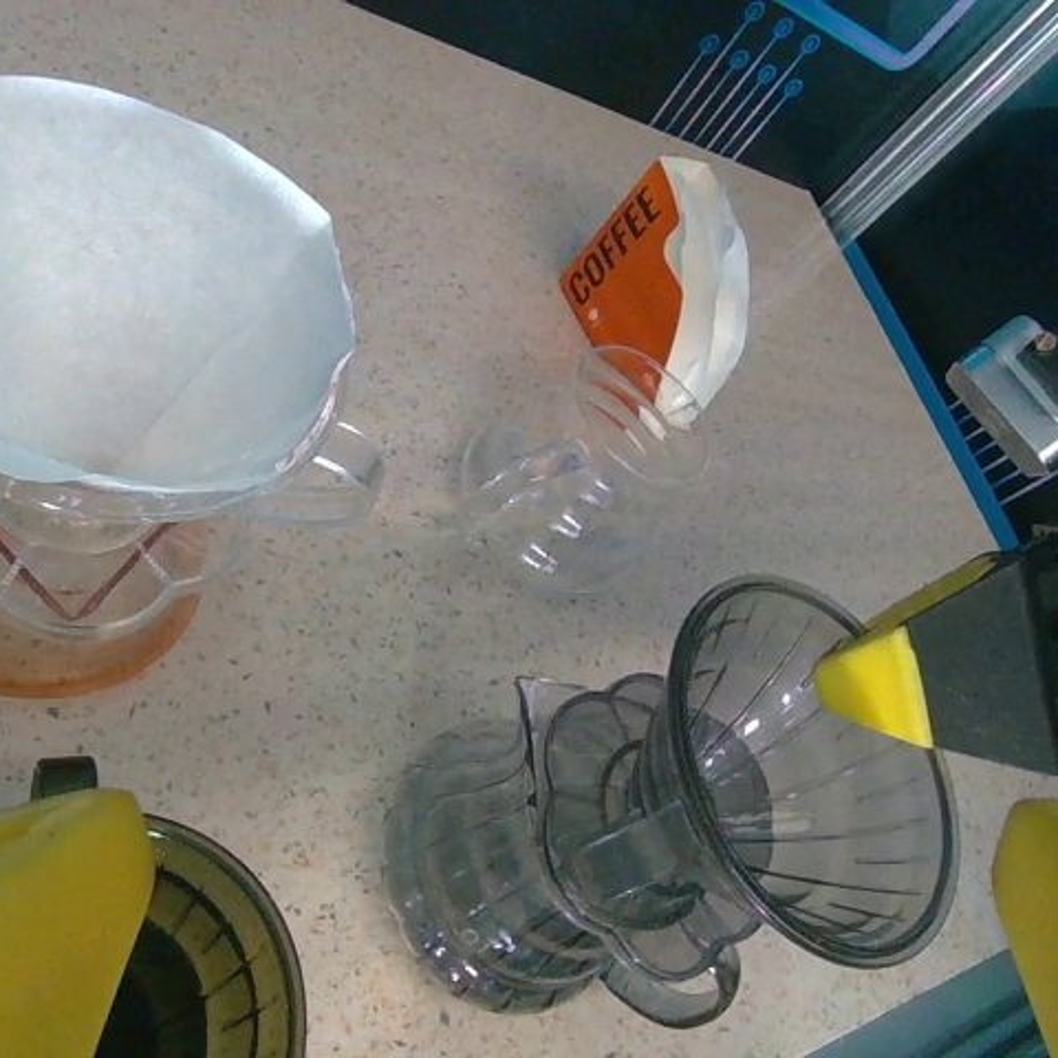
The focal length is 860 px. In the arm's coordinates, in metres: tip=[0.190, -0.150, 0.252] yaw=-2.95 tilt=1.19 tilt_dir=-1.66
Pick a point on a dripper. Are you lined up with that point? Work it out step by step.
Dripper: at (609, 838)
Where the gripper would land if lowered vertically: (160, 1019)
Gap right in the image ≈ 0.089 m
Gap up in the image ≈ 0.043 m
Image right, in the arm's axes = (cos(yaw), sin(yaw)) = (cos(-2.95), sin(-2.95)) = (-0.982, -0.190)
Image up, in the arm's axes = (-sin(yaw), cos(yaw)) = (0.190, -0.982)
Move = gap right * image right + gap up * image up = 0.089 * (-0.982, -0.190) + 0.043 * (0.190, -0.982) = (-0.079, -0.059) m
Goal = tip + move = (0.190, -0.150) + (-0.079, -0.059) = (0.111, -0.209) m
Distance to move = sqrt((-0.079)^2 + (-0.059)^2) = 0.099 m
Lined up (within 0.02 m)? 0.099 >= 0.02, so no
